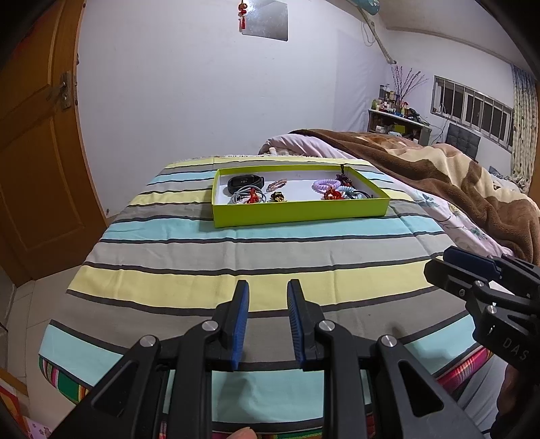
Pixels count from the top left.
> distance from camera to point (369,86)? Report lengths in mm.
1770
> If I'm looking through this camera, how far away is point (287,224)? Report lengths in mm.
286
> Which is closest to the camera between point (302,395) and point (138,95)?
point (302,395)
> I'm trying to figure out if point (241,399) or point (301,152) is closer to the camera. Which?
point (241,399)
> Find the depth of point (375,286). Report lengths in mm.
197
